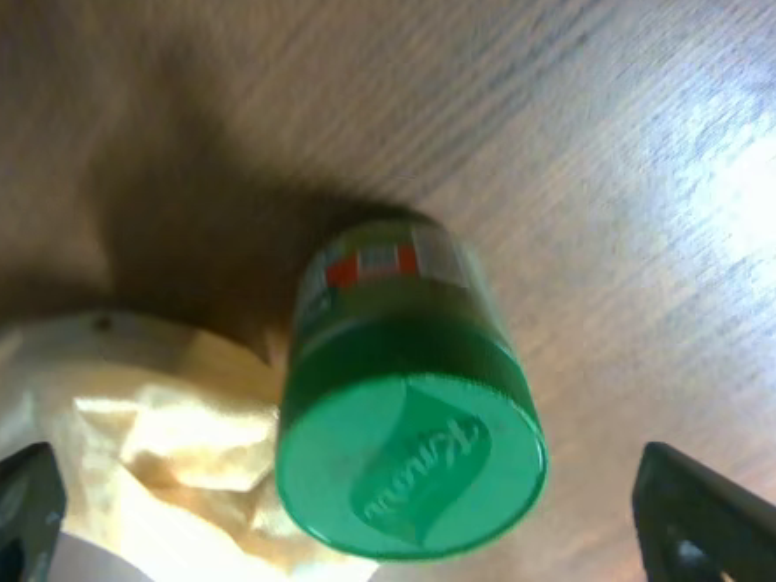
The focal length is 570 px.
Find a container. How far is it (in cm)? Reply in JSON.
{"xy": [412, 447], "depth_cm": 12.9}
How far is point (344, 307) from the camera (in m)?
0.143
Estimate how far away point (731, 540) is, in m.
0.071
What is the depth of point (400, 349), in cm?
12.5
